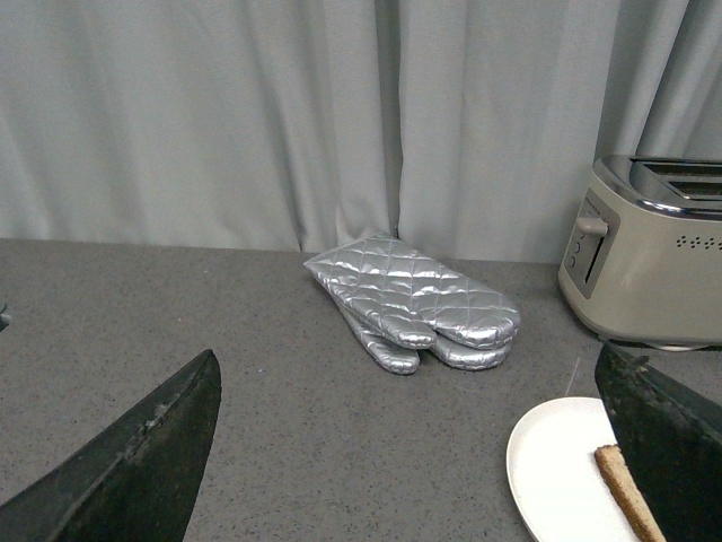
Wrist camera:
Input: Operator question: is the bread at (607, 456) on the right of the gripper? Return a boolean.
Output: True
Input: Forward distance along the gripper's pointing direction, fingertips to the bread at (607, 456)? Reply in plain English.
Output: Around 0.181 m to go.
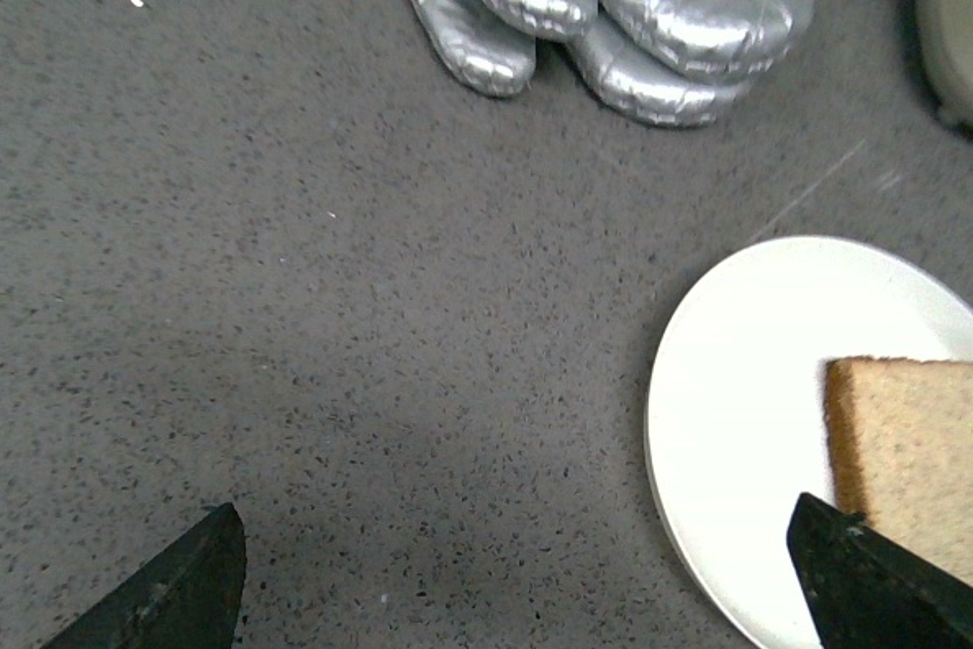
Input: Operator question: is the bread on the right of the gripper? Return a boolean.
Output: True
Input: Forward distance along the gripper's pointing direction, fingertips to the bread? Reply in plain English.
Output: Around 0.152 m to go.
